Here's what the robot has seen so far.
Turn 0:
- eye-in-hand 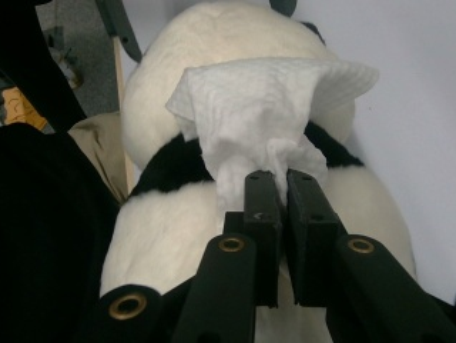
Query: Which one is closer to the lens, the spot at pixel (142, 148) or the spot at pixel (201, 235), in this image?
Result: That's the spot at pixel (201, 235).
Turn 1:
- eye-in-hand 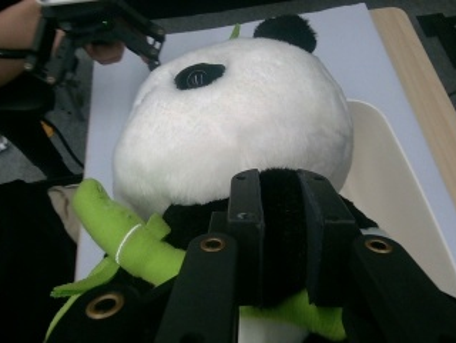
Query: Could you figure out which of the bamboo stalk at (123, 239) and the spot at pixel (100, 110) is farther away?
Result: The spot at pixel (100, 110), it's more distant.
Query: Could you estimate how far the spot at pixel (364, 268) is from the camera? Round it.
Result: 6 cm or so.
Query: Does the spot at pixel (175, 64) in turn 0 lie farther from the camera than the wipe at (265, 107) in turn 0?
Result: yes
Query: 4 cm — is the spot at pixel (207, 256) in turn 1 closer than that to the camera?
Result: no
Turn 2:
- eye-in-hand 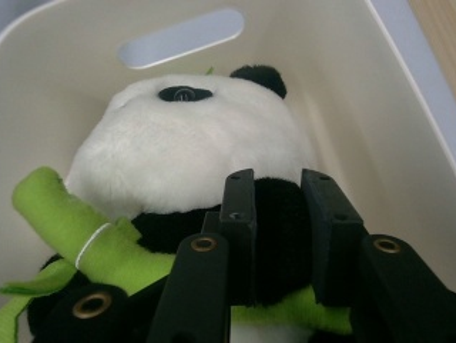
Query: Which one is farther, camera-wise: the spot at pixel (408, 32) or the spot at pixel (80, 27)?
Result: The spot at pixel (408, 32) sits farther back.
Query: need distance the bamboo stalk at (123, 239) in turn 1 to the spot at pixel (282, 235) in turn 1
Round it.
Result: Straight line: 5 cm.
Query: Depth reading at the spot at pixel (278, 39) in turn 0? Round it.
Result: 16 cm.
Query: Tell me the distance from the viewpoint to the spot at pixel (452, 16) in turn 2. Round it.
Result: It's 32 cm away.
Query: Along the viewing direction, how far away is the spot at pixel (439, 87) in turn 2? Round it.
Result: Roughly 28 cm.
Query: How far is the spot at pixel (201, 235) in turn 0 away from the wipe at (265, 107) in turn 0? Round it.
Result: About 6 cm, straight-line.
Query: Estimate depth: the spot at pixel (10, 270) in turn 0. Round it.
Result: That's 28 cm.
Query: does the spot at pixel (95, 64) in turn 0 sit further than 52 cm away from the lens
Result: yes
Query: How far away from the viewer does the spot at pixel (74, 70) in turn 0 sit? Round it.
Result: I'd say 119 cm.
